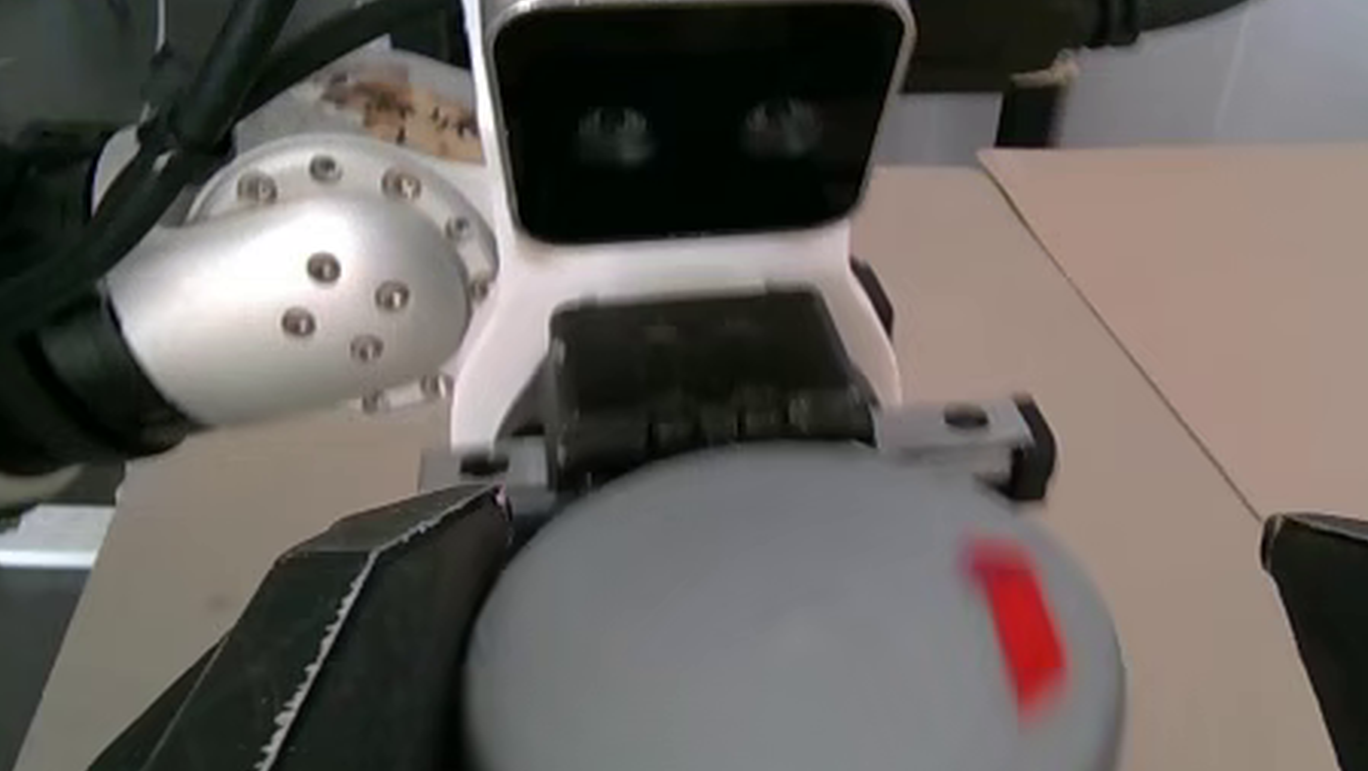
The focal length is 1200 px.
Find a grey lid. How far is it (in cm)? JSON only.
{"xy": [793, 711], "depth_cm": 7.9}
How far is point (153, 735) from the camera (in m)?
0.062
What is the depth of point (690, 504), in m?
0.096
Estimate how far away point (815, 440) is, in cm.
13.0
